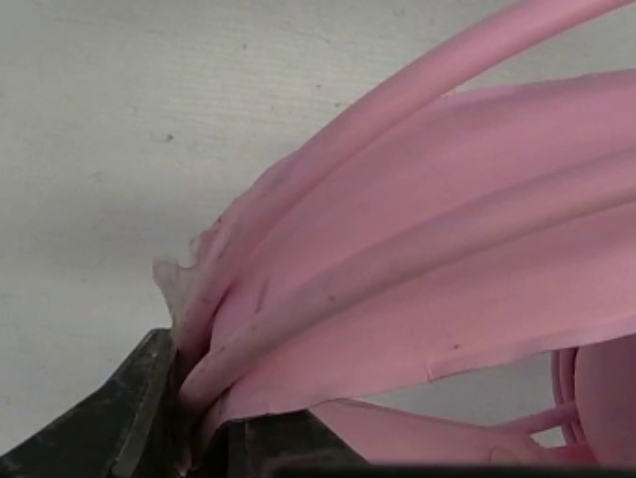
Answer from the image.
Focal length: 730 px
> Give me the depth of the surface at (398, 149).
11.0 cm
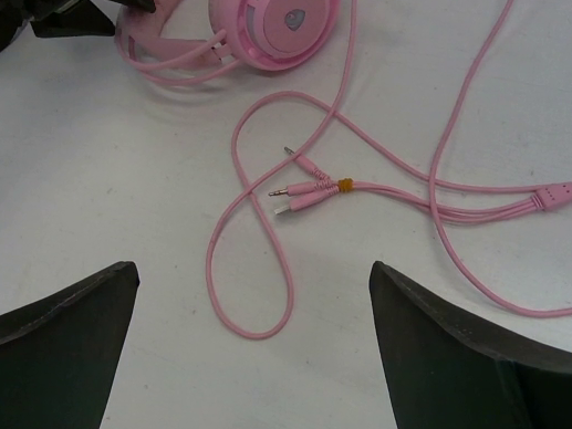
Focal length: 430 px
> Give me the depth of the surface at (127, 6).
38.6 cm
